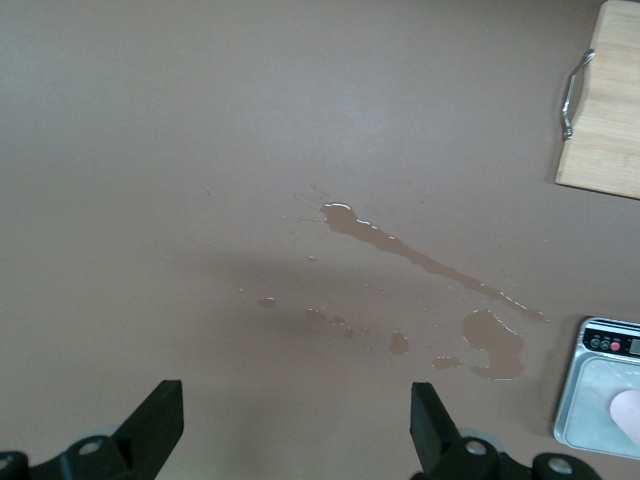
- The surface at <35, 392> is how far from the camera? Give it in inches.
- 24.4 inches
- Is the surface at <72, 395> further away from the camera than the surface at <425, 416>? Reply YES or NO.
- YES
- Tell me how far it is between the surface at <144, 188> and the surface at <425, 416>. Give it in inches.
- 21.5 inches
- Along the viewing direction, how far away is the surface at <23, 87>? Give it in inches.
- 21.5 inches
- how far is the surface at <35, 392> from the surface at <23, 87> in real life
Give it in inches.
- 18.5 inches
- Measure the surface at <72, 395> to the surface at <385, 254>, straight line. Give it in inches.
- 21.6 inches
